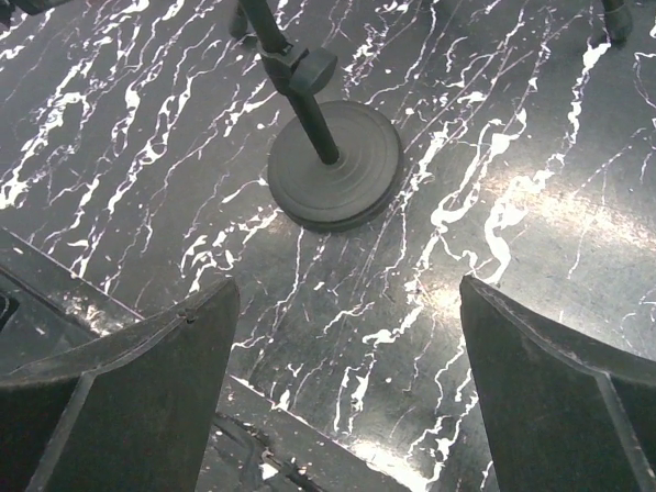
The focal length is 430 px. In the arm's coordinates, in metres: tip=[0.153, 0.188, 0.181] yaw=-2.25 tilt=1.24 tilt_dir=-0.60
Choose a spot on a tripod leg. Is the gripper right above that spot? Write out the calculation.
Tripod leg: pixel (616, 13)
Going straight down, the gripper lands at: (404, 345)
Offset right in the image ~ 0.177 m
Offset up in the image ~ 0.243 m
Image right, in the arm's axes = (cos(yaw), sin(yaw)) = (cos(-2.25), sin(-2.25)) = (-0.628, -0.778)
Image up, in the arm's axes = (-sin(yaw), cos(yaw)) = (0.778, -0.628)
Move = offset right * image right + offset up * image up = 0.177 * (-0.628, -0.778) + 0.243 * (0.778, -0.628) = (0.078, -0.290) m
New position = tip + move = (0.153, 0.188) + (0.078, -0.290) = (0.231, -0.102) m
Length of the move = sqrt(0.078**2 + (-0.290)**2) = 0.300 m
Lined up (within 0.02 m)? 0.300 >= 0.02, so no
